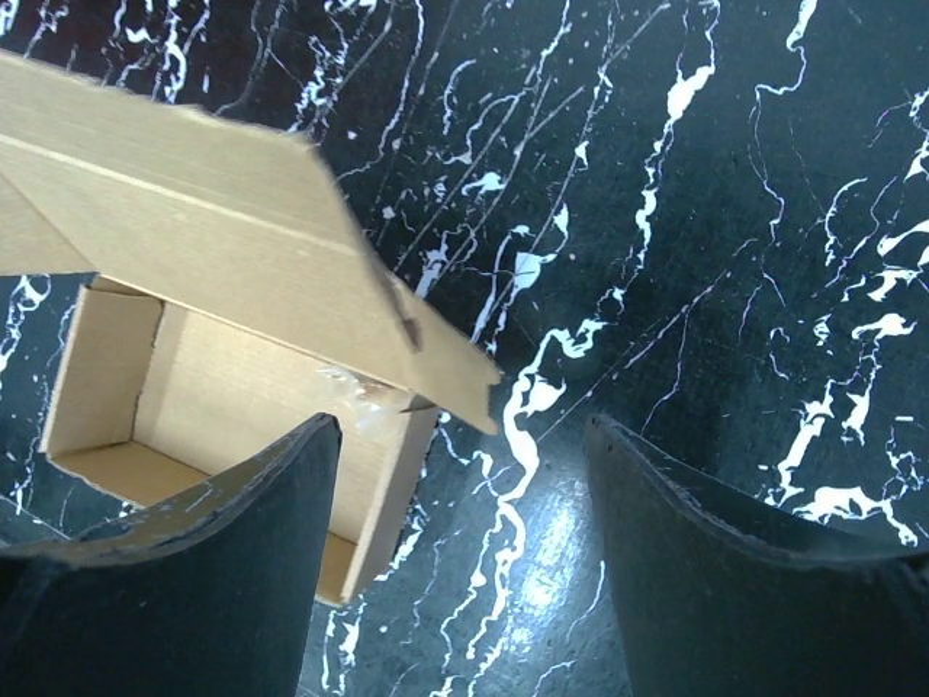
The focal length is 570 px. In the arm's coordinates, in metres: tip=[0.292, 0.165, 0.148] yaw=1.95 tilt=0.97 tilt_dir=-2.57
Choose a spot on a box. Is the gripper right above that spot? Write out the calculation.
Box: pixel (240, 283)
Spot straight below the gripper: (540, 413)
Offset right in the image ~ -0.100 m
Offset up in the image ~ 0.053 m
Image right, in the arm's axes = (cos(yaw), sin(yaw)) = (cos(1.95), sin(1.95)) = (-0.370, 0.929)
Image up, in the arm's axes = (-sin(yaw), cos(yaw)) = (-0.929, -0.370)
Move = offset right * image right + offset up * image up = -0.100 * (-0.370, 0.929) + 0.053 * (-0.929, -0.370) = (-0.012, -0.113) m
New position = tip + move = (0.292, 0.165) + (-0.012, -0.113) = (0.280, 0.052) m
Distance to move = sqrt((-0.012)**2 + (-0.113)**2) = 0.114 m
Lined up (within 0.02 m)? 0.114 >= 0.02, so no
